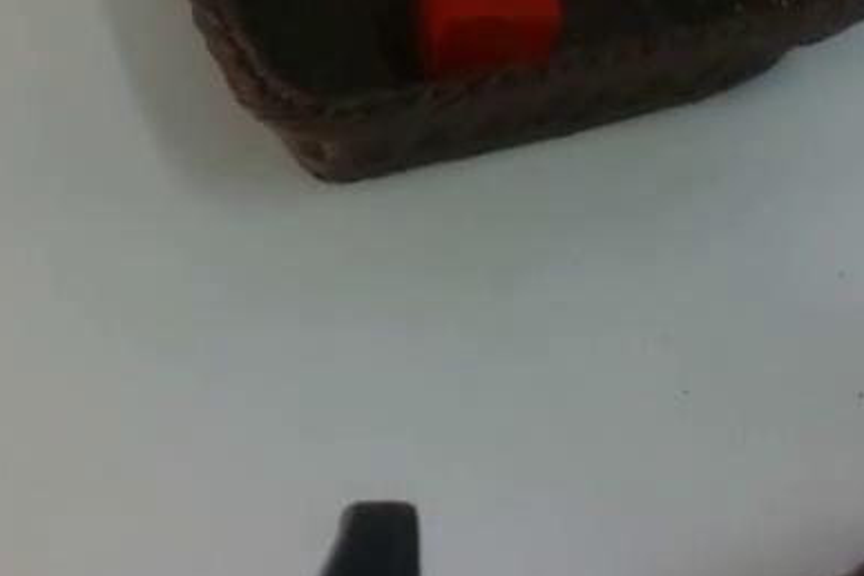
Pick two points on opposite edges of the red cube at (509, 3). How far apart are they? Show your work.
True span: about 5.6 cm
Opposite edges: (420, 3), (559, 3)
Apparent span = 559 - 420 = 139 px
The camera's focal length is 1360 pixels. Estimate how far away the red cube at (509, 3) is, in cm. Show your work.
Distance = focal length * true span / apparent span = 1360 * 5.6 / 139 = 54.8 cm
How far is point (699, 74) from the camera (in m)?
0.58
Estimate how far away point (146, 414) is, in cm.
49.5
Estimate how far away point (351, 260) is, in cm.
54.8
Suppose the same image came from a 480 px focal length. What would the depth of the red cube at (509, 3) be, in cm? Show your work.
Distance = focal length * true span / apparent span = 480 * 5.6 / 139 = 19.3 cm
